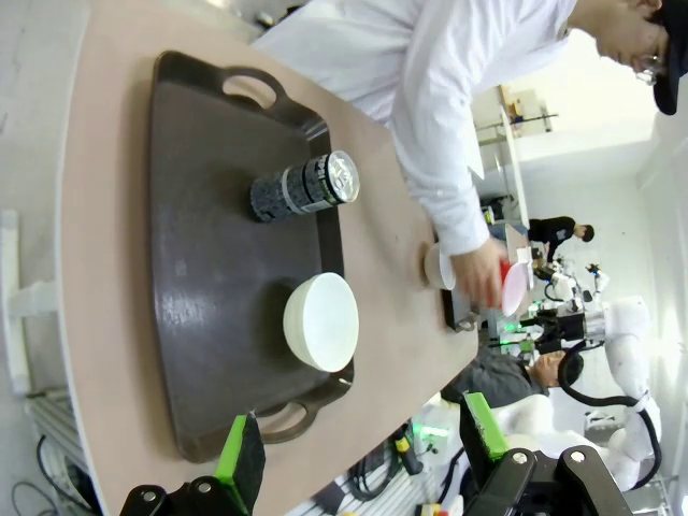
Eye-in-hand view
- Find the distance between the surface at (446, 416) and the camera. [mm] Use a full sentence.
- The distance from the camera to the surface at (446, 416) is 1087 millimeters.
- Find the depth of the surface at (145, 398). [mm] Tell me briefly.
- The depth of the surface at (145, 398) is 285 millimeters.
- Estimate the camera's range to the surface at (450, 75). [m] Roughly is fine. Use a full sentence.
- In this image, the depth of the surface at (450, 75) is roughly 0.50 meters.
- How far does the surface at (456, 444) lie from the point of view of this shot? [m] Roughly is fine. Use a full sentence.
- Along the camera's viewing axis, the surface at (456, 444) is 1.06 meters out.
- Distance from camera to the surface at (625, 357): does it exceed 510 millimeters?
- Yep
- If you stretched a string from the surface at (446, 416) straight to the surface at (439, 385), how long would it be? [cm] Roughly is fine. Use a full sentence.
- In the real scene, the surface at (446, 416) and the surface at (439, 385) are separated by 28 centimeters, point to point.
